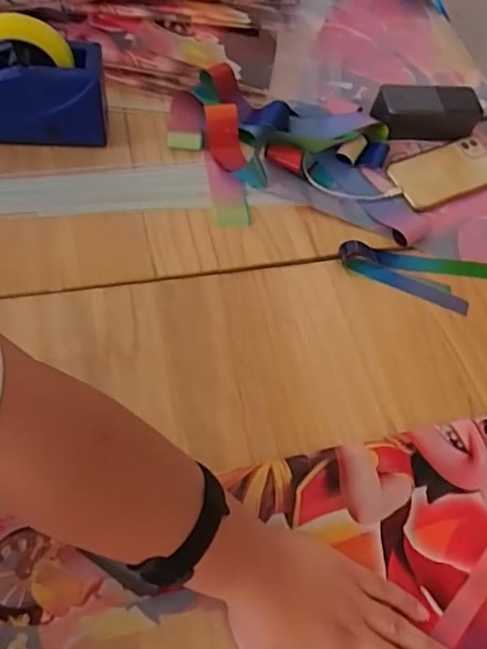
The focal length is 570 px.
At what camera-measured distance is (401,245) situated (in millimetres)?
664

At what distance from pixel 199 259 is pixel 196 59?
29.2 centimetres

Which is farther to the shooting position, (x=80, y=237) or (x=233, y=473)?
(x=80, y=237)

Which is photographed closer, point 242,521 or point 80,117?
point 242,521

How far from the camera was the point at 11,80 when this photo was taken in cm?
56.8

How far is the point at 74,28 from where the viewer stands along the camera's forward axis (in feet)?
2.368

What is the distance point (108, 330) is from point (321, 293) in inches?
9.04

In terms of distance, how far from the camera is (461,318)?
62.5 centimetres

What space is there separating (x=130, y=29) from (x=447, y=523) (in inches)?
26.66

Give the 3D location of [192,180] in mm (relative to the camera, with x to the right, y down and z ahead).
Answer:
(-59, -169, 660)

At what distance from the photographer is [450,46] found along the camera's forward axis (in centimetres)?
84.1

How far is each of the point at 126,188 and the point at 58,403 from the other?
39.4cm

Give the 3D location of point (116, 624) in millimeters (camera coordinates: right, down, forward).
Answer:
(-97, 228, 442)

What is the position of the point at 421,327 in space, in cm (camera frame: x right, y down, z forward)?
(18.9, 0.3, 61.6)

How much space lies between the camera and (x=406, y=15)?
0.869m

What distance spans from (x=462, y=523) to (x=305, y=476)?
0.149 meters

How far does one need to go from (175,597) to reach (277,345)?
24.7cm

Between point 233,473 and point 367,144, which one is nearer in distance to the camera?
point 233,473

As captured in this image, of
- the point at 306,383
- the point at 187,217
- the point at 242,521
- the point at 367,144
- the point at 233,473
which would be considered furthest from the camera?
the point at 367,144

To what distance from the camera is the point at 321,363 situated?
0.583 metres

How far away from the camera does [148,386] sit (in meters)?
0.535

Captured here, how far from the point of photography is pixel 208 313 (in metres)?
0.585

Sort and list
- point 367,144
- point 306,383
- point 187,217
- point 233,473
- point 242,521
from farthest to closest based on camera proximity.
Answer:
point 367,144, point 187,217, point 306,383, point 233,473, point 242,521
